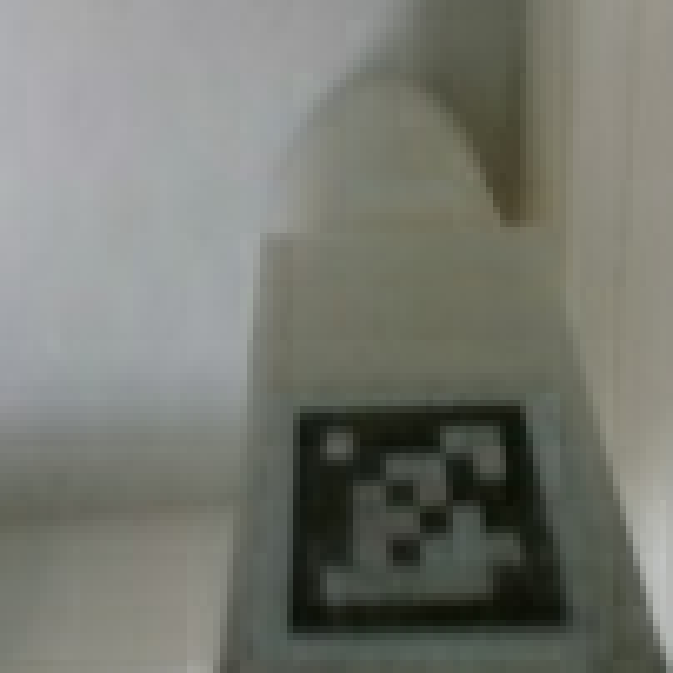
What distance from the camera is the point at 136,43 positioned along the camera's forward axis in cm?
13.1

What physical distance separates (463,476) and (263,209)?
0.063m

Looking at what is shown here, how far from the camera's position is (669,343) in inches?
4.75

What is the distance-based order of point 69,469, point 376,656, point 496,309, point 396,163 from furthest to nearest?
1. point 69,469
2. point 396,163
3. point 496,309
4. point 376,656

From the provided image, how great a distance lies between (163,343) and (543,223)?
0.051 metres

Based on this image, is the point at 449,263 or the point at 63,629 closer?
the point at 449,263

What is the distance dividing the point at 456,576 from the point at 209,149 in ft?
0.231

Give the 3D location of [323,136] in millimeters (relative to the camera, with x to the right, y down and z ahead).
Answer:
(-2, -14, 130)

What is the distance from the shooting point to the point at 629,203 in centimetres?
11.6

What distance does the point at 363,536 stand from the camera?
76mm

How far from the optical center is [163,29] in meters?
0.131

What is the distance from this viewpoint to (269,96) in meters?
0.134

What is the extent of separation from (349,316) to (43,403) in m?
0.064

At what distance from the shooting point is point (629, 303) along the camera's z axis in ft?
0.390

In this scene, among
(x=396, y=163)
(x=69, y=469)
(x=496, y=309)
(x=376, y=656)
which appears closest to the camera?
(x=376, y=656)

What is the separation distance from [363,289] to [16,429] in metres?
0.066

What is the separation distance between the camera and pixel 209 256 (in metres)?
0.138

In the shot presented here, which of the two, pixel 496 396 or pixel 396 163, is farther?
pixel 396 163

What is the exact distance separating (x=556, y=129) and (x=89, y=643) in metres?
0.065

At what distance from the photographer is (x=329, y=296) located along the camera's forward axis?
0.094 m

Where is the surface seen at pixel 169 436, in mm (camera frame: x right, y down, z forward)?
(-23, 8, 143)

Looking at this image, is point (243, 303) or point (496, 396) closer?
point (496, 396)

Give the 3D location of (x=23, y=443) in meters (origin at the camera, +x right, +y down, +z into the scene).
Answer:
(-0.042, 0.008, 0.142)
